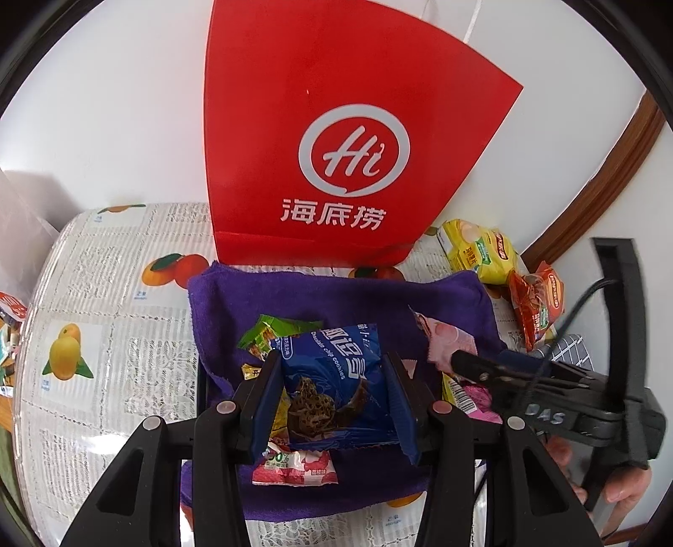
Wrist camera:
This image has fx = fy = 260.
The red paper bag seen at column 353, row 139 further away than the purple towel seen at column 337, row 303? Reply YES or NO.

NO.

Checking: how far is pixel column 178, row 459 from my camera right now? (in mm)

I'd say 56 mm.

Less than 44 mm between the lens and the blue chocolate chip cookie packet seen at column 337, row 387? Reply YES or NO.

NO.

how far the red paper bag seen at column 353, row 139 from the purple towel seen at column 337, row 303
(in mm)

157 mm or so.

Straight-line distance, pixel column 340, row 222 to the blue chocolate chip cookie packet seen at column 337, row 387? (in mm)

About 170 mm, straight-line.

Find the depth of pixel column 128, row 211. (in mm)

Depth: 275 mm.

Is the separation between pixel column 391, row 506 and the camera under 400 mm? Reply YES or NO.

YES.

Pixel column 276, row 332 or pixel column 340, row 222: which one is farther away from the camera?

I'd go with pixel column 340, row 222.

